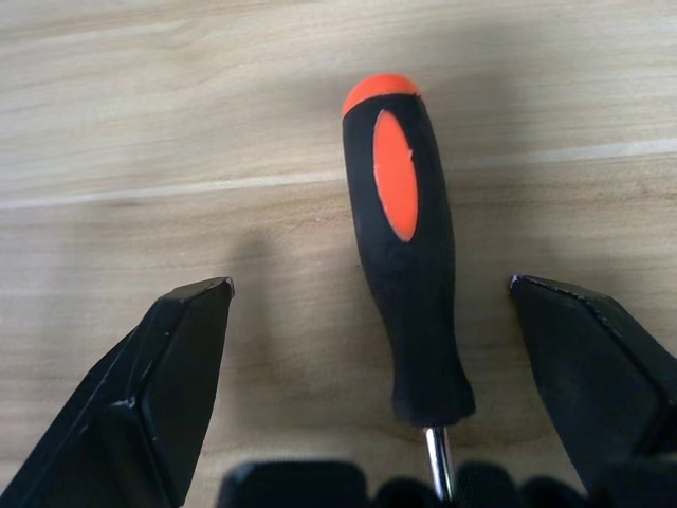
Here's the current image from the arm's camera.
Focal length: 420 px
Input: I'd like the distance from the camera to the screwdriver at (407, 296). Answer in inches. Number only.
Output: 3.8
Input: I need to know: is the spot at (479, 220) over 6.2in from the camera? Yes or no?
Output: no
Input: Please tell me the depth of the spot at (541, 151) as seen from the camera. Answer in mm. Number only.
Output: 122
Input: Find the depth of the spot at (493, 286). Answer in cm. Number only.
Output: 11.2
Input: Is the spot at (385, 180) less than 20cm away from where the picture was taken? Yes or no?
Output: yes
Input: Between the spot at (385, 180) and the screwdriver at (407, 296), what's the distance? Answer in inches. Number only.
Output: 1.1
